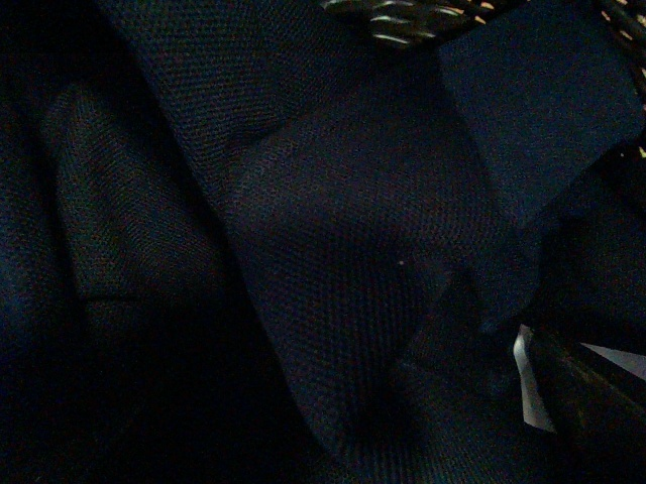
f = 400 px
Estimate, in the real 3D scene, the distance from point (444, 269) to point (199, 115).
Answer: Approximately 4.8 cm.
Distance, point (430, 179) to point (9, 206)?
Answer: 7.0 cm or so.
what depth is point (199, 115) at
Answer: Approximately 6.6 cm.
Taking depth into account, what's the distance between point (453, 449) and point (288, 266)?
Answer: Close to 3.9 cm.
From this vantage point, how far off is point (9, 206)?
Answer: It's 6.4 cm away.
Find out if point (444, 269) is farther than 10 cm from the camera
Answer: nope
